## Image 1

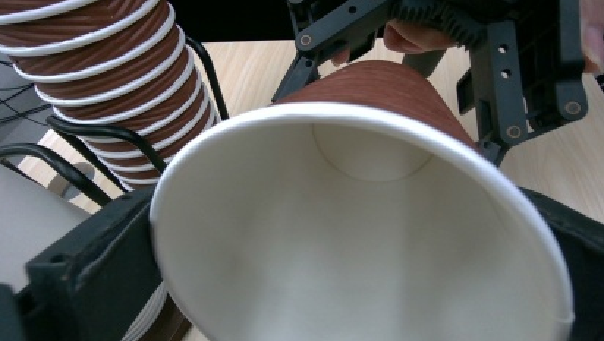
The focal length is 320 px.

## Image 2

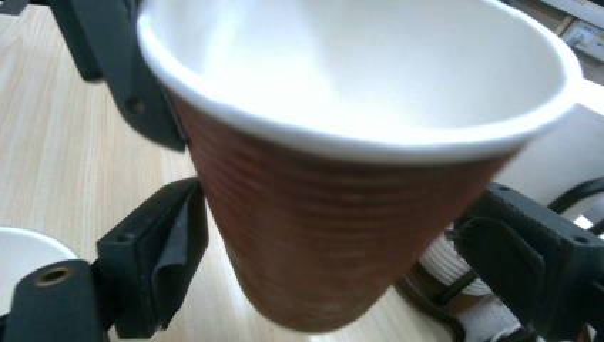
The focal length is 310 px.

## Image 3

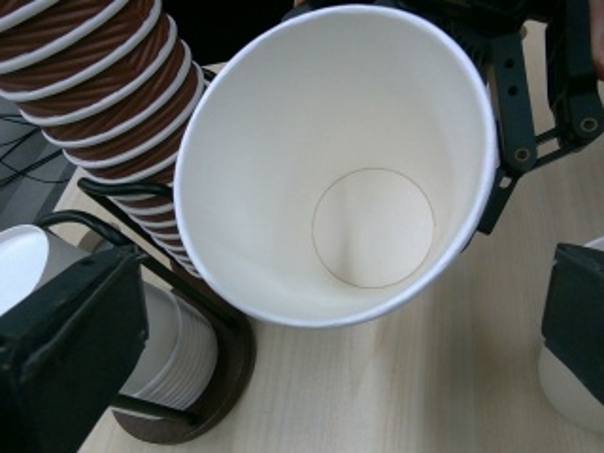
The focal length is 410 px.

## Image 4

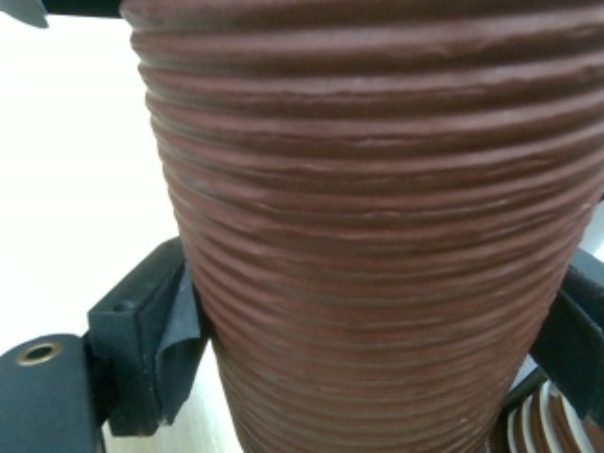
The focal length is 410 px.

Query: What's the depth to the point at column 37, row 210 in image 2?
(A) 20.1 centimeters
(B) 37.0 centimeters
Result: A
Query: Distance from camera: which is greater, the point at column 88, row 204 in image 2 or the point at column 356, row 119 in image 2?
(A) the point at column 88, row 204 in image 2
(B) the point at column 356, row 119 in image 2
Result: A
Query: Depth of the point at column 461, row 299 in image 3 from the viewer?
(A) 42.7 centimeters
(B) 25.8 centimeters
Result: B
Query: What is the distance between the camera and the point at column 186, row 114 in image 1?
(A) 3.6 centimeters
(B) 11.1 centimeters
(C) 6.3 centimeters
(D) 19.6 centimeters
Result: D
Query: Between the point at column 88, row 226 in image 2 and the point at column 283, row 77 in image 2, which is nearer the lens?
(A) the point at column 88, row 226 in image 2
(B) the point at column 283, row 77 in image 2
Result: B
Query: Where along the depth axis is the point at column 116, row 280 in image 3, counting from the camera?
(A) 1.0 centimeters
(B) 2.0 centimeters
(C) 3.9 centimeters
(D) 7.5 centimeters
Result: D
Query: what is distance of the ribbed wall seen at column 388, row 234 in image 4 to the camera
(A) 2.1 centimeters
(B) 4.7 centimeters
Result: B
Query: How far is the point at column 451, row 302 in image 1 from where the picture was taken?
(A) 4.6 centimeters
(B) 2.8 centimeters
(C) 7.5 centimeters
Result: C
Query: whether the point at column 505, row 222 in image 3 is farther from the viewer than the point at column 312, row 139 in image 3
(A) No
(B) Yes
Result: B
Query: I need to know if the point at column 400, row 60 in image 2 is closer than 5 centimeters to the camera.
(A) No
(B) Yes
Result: A
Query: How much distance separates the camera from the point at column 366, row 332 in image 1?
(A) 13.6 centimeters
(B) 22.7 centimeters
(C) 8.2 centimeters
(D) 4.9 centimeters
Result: C
